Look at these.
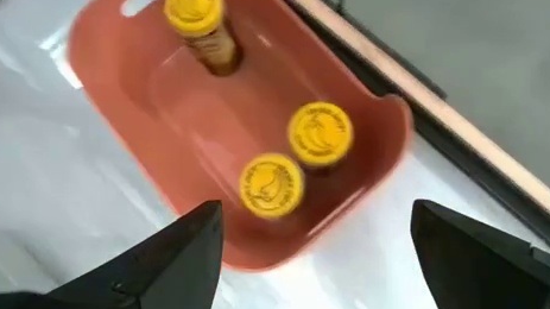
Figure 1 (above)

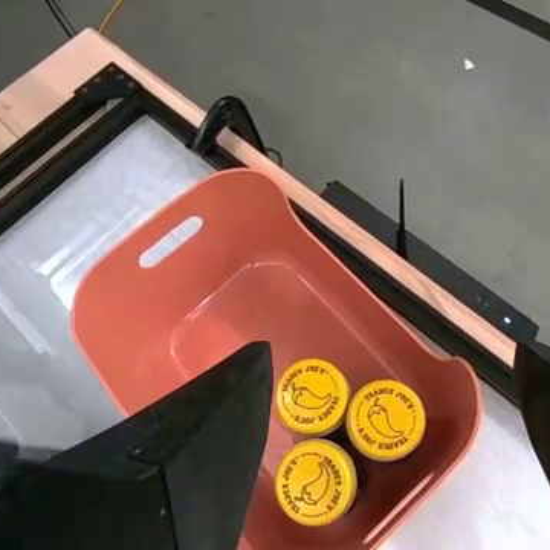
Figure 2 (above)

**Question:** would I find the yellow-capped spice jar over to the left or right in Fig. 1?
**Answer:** Left

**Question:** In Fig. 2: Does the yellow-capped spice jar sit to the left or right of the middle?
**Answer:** Right

